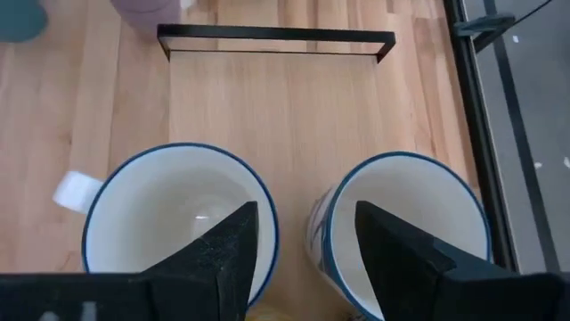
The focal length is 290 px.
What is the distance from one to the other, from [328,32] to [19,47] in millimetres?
428

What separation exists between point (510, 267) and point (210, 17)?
562mm

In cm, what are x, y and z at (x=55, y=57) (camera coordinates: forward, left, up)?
(39.4, 31.3, 14.8)

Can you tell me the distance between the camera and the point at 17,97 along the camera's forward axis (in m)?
0.375

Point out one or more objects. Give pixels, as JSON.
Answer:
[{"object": "purple mug", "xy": [146, 11]}]

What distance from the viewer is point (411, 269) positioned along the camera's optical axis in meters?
0.068

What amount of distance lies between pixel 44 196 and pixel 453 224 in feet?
1.424

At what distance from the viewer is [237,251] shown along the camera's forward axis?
7.3cm

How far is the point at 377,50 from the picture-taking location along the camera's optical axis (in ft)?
0.877

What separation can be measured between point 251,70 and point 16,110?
337mm

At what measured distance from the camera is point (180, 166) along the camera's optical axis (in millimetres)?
144

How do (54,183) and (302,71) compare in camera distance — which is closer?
(302,71)

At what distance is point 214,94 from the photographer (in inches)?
9.91

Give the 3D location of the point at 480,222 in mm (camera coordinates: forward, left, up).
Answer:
(148, -102, -30)

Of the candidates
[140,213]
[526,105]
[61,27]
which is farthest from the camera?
[526,105]

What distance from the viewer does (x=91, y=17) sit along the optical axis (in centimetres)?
41.5

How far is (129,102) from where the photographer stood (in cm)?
39.3
